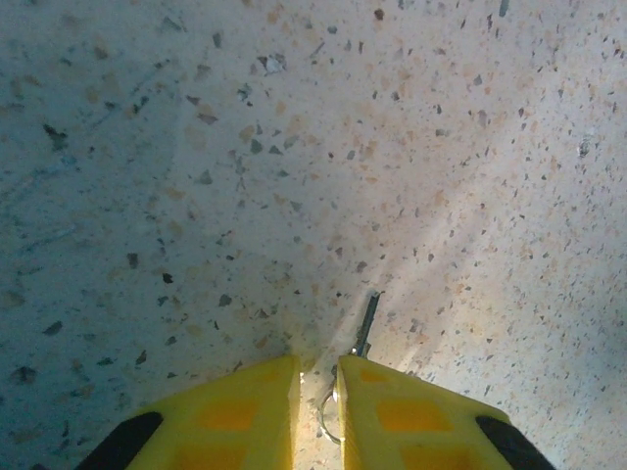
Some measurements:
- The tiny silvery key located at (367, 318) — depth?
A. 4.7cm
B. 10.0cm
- B. 10.0cm
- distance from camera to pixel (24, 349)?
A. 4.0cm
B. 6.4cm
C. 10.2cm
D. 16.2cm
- B. 6.4cm
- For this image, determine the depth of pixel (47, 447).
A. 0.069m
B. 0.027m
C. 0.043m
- A. 0.069m
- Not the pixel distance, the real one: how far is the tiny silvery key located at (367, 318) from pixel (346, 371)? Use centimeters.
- 2.2cm
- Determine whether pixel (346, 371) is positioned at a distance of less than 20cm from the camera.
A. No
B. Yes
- B. Yes
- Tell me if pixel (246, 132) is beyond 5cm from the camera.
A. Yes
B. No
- A. Yes
